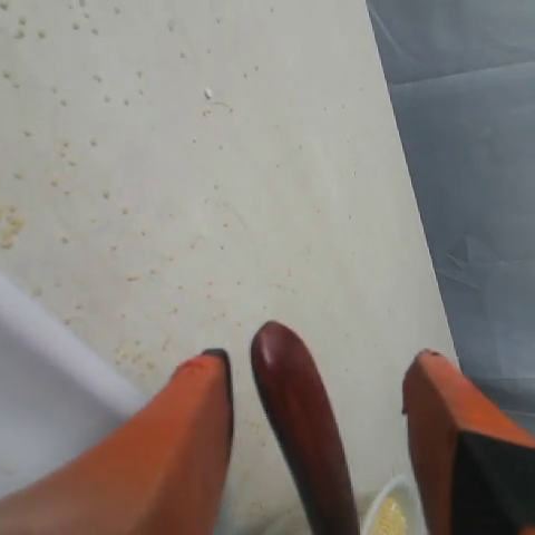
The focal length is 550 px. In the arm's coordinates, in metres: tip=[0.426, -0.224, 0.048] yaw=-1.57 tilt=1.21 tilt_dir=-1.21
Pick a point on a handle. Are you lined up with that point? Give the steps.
Handle: at (300, 414)
Going straight down, the gripper lands at: (113, 364)
Error right in the image ≈ -0.018 m (measured parallel to the ground, though from here the point appears right of the landing spot)
Error up in the image ≈ 0.001 m
Image right, in the arm's axes = (cos(yaw), sin(yaw)) = (cos(-1.57), sin(-1.57)) = (0.001, -1.000)
Image up, in the arm's axes = (-sin(yaw), cos(yaw)) = (1.000, 0.001)
Move = error right × image right + error up × image up = -0.018 × (0.001, -1.000) + 0.001 × (1.000, 0.001) = (0.001, 0.018) m
Target = tip + move = (0.426, -0.224) + (0.001, 0.018) = (0.427, -0.206) m
Distance to move = √(0.001² + 0.018²) = 0.018 m
Lined up (within 0.02 m)? 0.018 < 0.02, so yes
